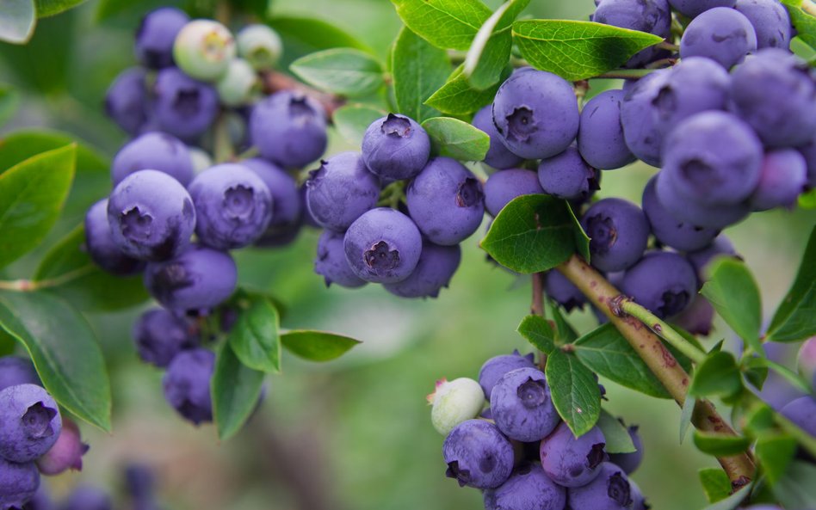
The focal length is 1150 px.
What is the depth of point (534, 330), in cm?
19.1
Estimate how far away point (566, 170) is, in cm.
18.8
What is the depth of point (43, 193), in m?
0.215
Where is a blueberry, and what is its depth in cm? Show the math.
Pixel: (193, 279)
Edge pixels: (145, 285), (237, 273)
Size in the image = sqrt((237 - 145)^2 + (285 - 273)^2) = 93 px
Physical size: about 1.7 cm
Distance from the camera = focal length * physical size / size in the image = 1150 * 1.7 / 93 = 21.0 cm
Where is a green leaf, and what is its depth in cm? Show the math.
Pixel: (578, 46)
Edge pixels: (516, 44), (661, 40)
Size in the image = sqrt((661 - 516)^2 + (44 - 40)^2) = 145 px
Physical size: about 2.3 cm
Distance from the camera = focal length * physical size / size in the image = 1150 * 2.3 / 145 = 18.2 cm
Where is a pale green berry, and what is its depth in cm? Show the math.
Pixel: (204, 49)
Edge pixels: (181, 69), (228, 29)
Size in the image = sqrt((228 - 181)^2 + (69 - 29)^2) = 62 px
Physical size: about 1.3 cm
Distance from the camera = focal length * physical size / size in the image = 1150 * 1.3 / 62 = 24.1 cm
